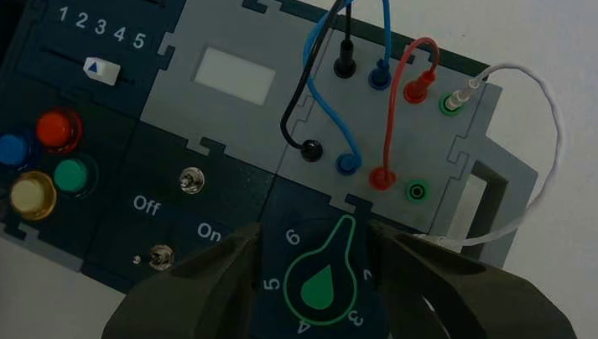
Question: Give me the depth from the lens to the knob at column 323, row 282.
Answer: ~7.8 in.

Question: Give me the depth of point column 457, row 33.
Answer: ~11.9 in.

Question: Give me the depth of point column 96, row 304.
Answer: ~12.5 in.

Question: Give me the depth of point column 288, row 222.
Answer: ~8.7 in.

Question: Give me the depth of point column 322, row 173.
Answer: ~8.7 in.

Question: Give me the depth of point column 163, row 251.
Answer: ~8.9 in.

